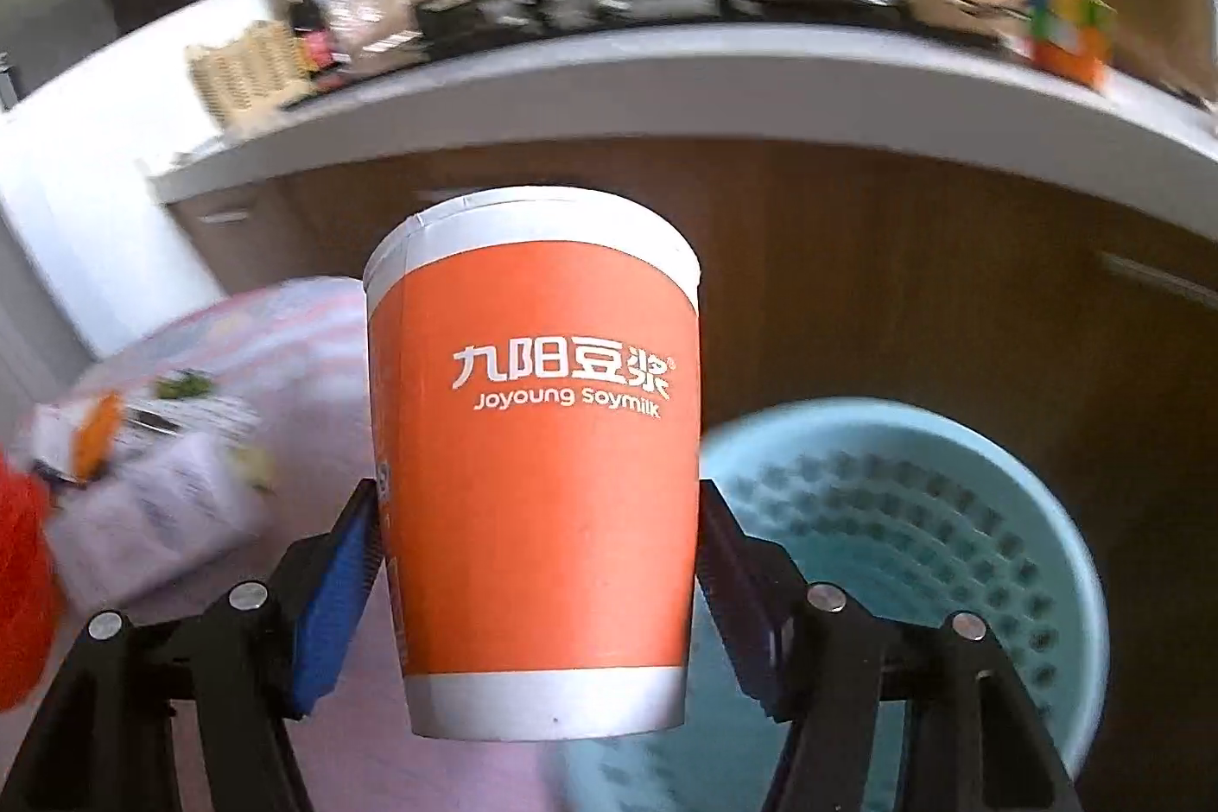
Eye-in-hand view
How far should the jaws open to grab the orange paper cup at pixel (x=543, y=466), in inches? About 2.5 inches.
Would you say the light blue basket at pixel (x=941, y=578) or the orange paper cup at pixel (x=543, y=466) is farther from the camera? It would be the light blue basket.
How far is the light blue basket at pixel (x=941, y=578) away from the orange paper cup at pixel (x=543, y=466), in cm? Somewhere around 31.8 centimetres.
